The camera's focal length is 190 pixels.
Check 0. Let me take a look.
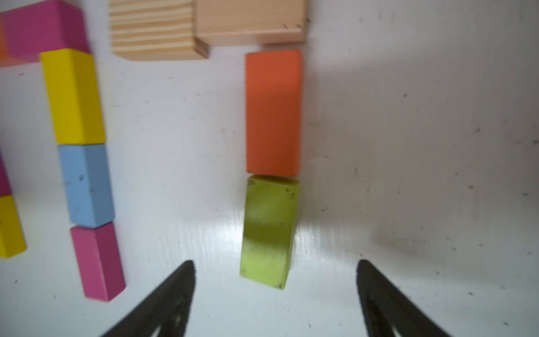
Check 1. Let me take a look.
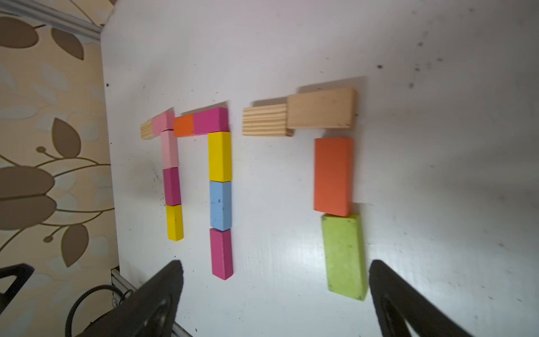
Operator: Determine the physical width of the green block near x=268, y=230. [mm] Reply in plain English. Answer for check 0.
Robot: I'd estimate 31 mm.
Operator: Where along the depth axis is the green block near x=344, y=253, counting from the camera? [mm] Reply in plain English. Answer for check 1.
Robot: That's 155 mm.
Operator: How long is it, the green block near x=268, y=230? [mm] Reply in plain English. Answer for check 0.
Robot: Best guess, 64 mm.
